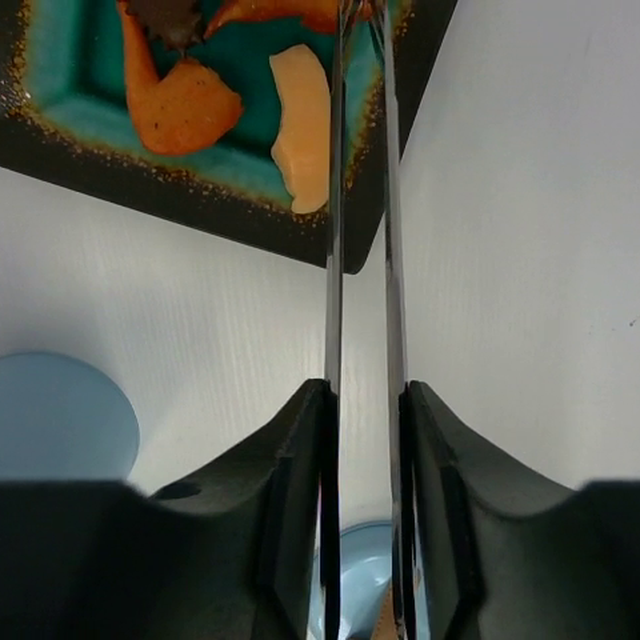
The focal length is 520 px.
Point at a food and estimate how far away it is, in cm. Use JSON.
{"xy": [303, 146], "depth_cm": 25.8}
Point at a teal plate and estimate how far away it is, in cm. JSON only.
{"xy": [36, 107], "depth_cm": 24.6}
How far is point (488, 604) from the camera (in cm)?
6.2
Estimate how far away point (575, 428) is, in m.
0.357
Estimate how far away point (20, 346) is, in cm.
29.4
